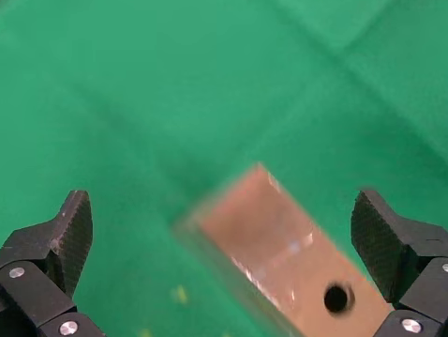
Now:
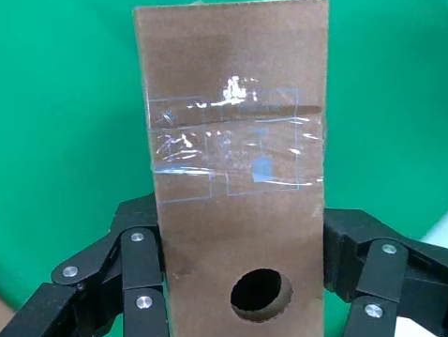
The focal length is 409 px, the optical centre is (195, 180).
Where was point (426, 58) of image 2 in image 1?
[379, 148]
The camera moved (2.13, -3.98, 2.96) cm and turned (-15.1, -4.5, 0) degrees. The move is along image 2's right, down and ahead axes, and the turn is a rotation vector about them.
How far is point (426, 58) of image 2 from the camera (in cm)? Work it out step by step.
Match in image 1: (379, 148)
Lens distortion: small
Corrected for the turn = (379, 148) rotated by (15.1, 4.5, 0) degrees = (432, 31)
Disparity in y = 31 - 58 = -27 px
Pixels from centre = 31 - 180 = -149 px
Depth = (focal length * move down - pixels from centre * move ahead) / disparity = (409 * (-3.98) - (-149) * 2.96) / (-27) = (-1627.82 - (-441.04)) / (-27) = -1186.78 / (-27) = 44.0 cm
